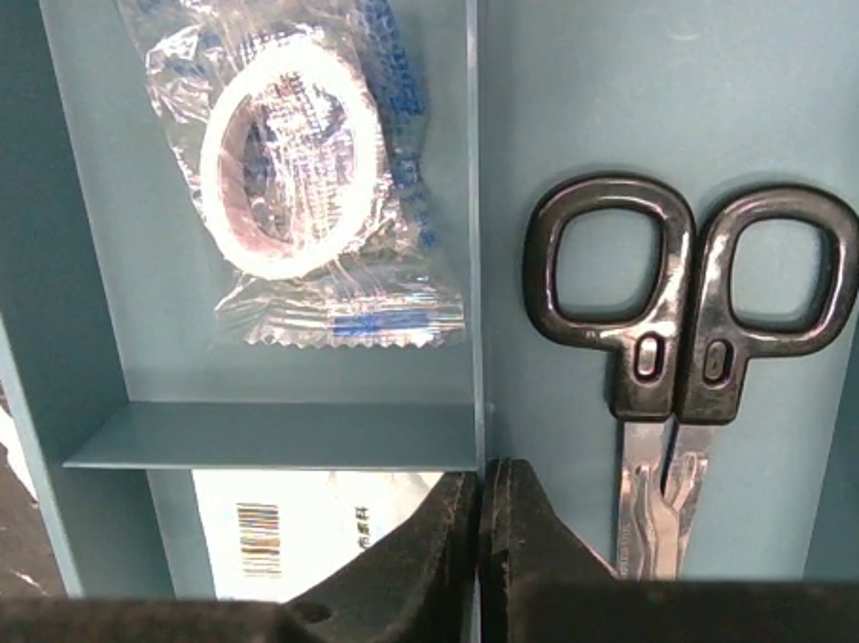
> Tell me if the tape roll at (324, 78) would slide into a 2 cm opening without touching the sides. (yes/no)
no
> What's the depth of the tape roll at (324, 78) in this frame? Answer in cm.
The camera is 12.1 cm from the tape roll at (324, 78).
